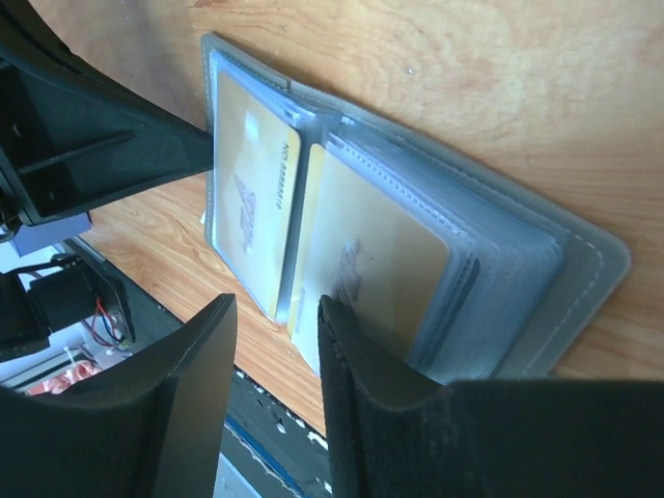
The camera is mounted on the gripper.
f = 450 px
If I'm looking through this camera, how far away is the surface at (110,71)?
The distance from the camera to the surface at (110,71) is 25.8 cm.
For this image, determine the depth of the surface at (224,185).
Looking through the camera, the surface at (224,185) is about 18.5 cm away.
Need to know if the surface at (263,477) is further from the camera than the surface at (482,25). Return a boolean.
true
Tell me the distance from the viewpoint to the surface at (550,115).
From the look of it, the surface at (550,115) is 9.7 cm from the camera.
